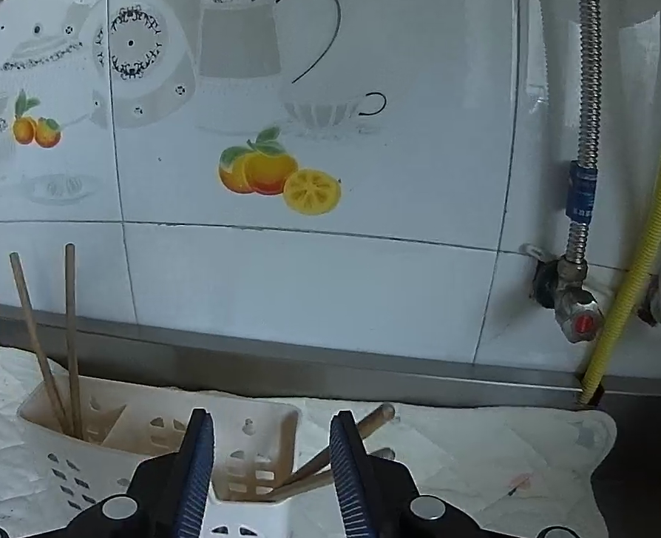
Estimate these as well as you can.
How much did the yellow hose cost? Can't tell from the photo.
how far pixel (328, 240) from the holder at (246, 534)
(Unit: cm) 23.5 centimetres
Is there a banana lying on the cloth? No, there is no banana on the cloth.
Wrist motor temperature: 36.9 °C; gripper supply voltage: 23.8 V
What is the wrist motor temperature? 36.9 °C
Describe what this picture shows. A two-fingered gripper reaches toward a white slotted holder with wooden sticks in it, resting on a white cloth in front of a tiled wall with pictures of fruit, a metal hose and a yellow hose.
